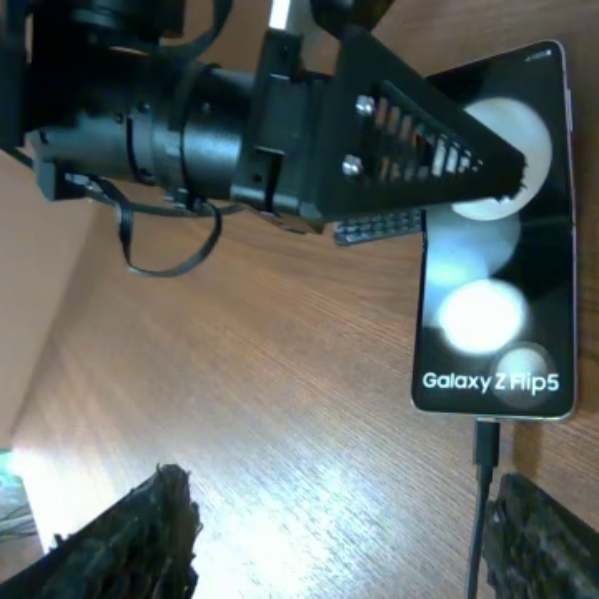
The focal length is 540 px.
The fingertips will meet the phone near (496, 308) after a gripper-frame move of 66 mm right, 33 mm down and 146 mm forward.
